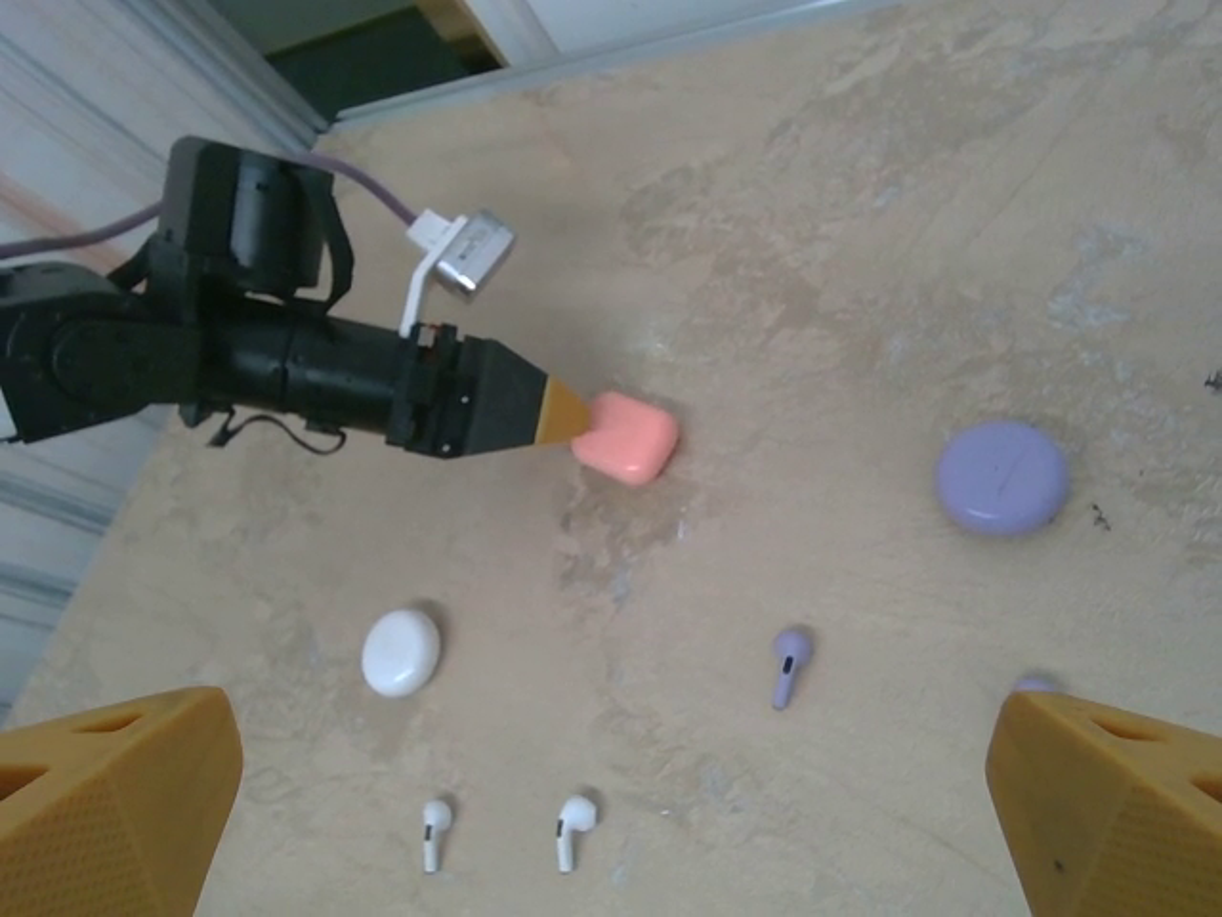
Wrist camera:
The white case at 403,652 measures 5.1 centimeters across.
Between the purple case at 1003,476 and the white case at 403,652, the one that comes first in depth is the purple case.
